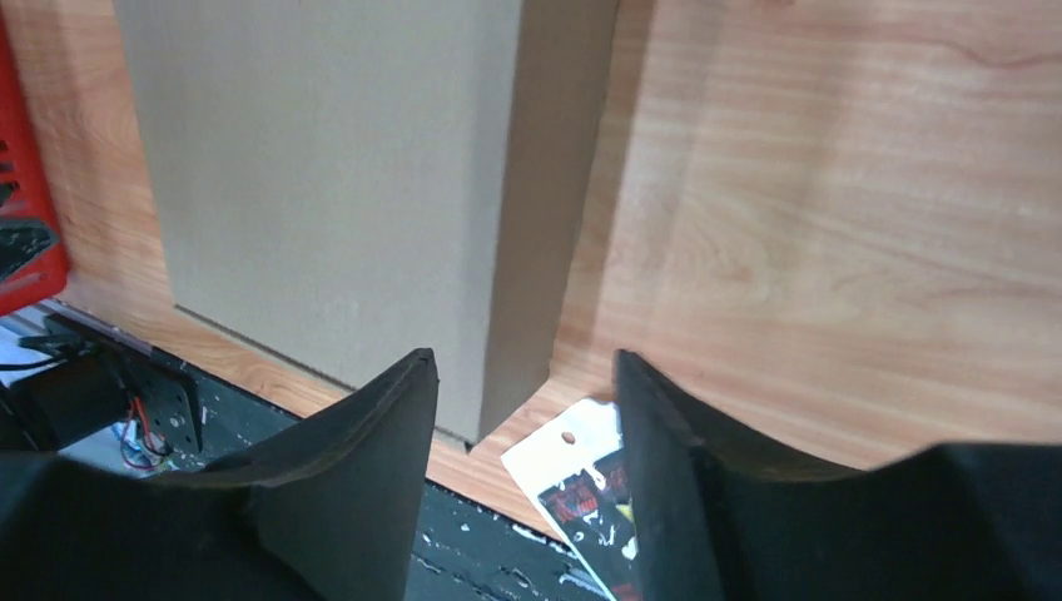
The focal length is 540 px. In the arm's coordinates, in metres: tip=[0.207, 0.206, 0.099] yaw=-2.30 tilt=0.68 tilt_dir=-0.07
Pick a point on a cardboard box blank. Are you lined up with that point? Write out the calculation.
Cardboard box blank: at (370, 130)
Going straight down, the gripper lands at: (609, 273)
Error right in the picture ~ -0.062 m
Error up in the picture ~ 0.060 m
Picture right, in the arm's axes = (cos(yaw), sin(yaw)) = (cos(-2.30), sin(-2.30)) = (-0.666, -0.746)
Picture up, in the arm's axes = (-sin(yaw), cos(yaw)) = (0.746, -0.666)
Move = error right * picture right + error up * picture up = -0.062 * (-0.666, -0.746) + 0.060 * (0.746, -0.666) = (0.086, 0.006) m
New position = tip + move = (0.207, 0.206) + (0.086, 0.006) = (0.293, 0.212) m
Length of the move = sqrt(0.086**2 + 0.006**2) = 0.086 m
Lined up (within 0.02 m)? 0.086 >= 0.02, so no
